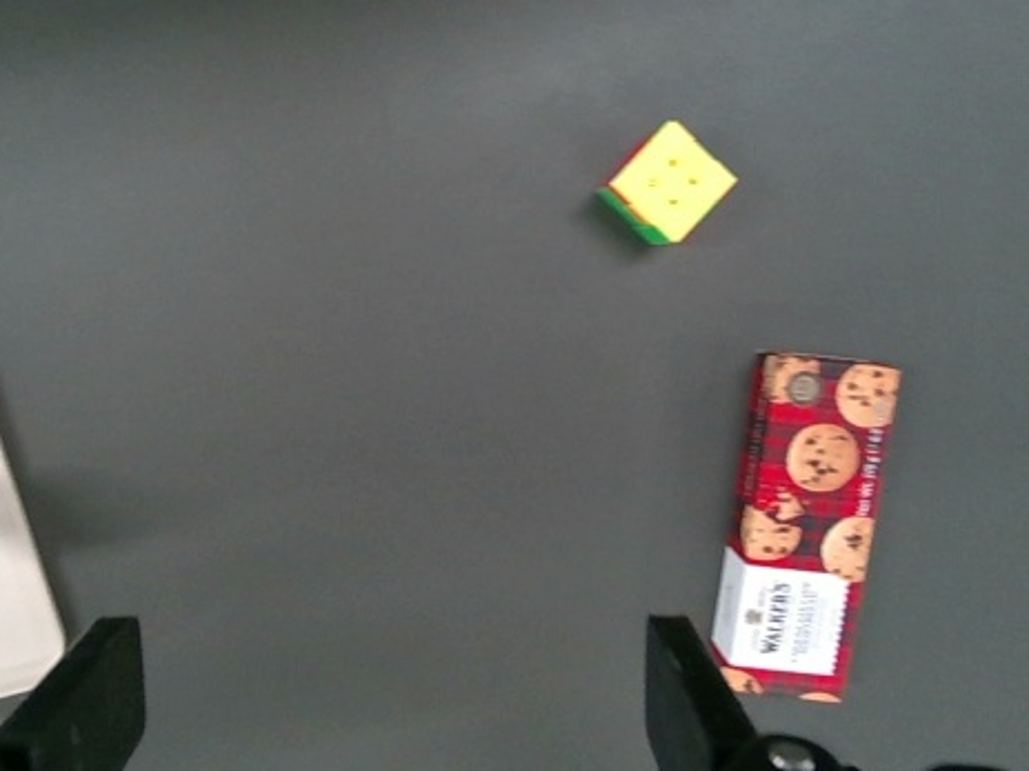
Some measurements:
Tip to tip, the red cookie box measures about 24.0 cm.
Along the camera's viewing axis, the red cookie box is 58.0 cm out.
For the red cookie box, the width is 9.4 cm.
